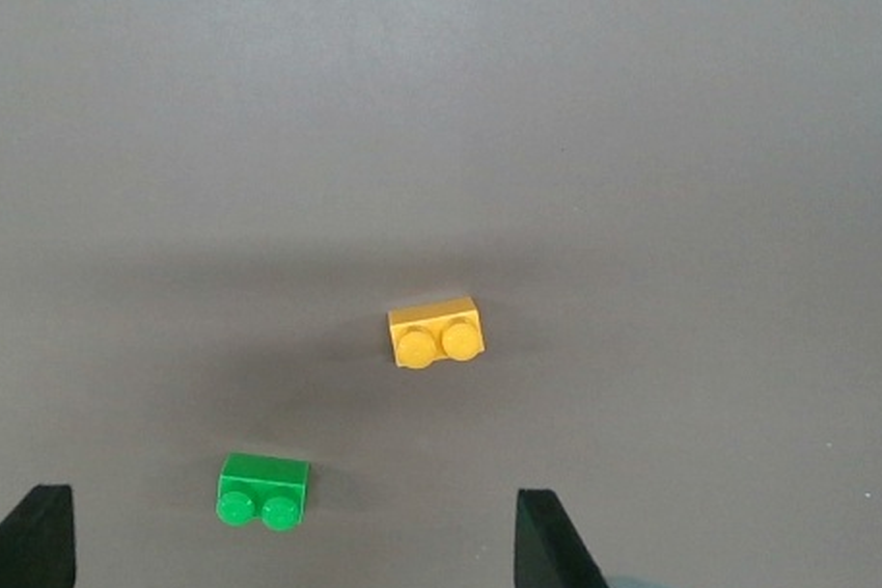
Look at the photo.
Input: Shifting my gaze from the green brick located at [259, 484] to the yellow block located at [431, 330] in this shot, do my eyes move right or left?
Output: right
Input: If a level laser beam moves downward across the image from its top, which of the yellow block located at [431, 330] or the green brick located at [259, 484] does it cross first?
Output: the yellow block
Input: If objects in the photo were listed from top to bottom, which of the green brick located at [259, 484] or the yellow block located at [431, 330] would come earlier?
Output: the yellow block
